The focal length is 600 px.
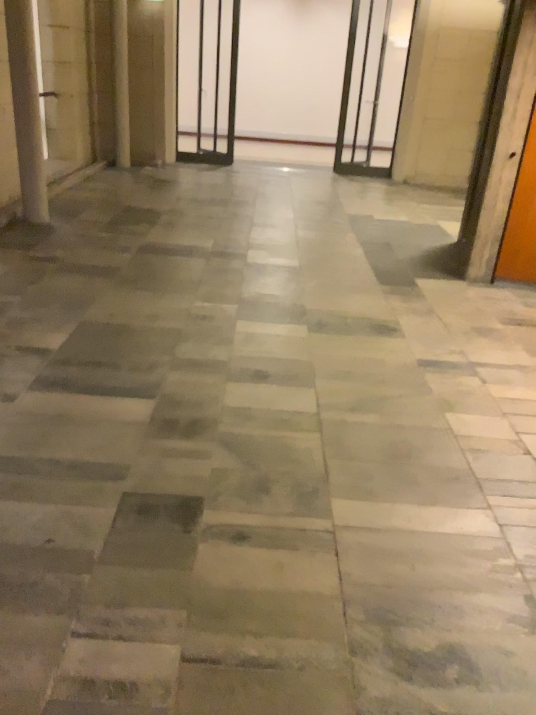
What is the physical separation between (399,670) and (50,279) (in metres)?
3.35

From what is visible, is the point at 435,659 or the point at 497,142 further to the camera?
the point at 497,142

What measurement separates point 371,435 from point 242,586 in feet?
3.34

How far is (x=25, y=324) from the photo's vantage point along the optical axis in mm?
3369

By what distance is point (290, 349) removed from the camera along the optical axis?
333 cm

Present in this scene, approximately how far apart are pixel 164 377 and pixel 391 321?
5.32 feet

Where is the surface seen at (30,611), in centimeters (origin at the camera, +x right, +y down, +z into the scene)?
(-65, 72, 164)

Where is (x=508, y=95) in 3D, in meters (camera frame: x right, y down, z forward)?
(1.72, -1.82, 4.27)

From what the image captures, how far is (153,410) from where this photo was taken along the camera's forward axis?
104 inches

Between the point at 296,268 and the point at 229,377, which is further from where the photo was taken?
the point at 296,268

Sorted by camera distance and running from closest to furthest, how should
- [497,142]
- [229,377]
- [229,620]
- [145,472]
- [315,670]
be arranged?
[315,670], [229,620], [145,472], [229,377], [497,142]

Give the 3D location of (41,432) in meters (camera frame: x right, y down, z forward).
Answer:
(-0.91, 0.34, 2.41)

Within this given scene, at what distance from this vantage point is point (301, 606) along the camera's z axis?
1737 millimetres

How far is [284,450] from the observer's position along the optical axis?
2.44 m

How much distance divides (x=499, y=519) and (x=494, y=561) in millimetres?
223

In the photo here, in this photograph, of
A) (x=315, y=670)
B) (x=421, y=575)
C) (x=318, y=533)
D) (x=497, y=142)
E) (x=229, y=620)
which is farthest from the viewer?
(x=497, y=142)

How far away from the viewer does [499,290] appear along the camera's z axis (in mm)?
4551

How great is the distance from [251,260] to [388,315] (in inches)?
53.0

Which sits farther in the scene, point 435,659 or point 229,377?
point 229,377

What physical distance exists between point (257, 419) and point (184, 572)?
0.93 metres

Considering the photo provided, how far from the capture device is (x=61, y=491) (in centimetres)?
210

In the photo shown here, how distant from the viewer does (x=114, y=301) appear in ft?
12.3

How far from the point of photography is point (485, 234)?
463 centimetres
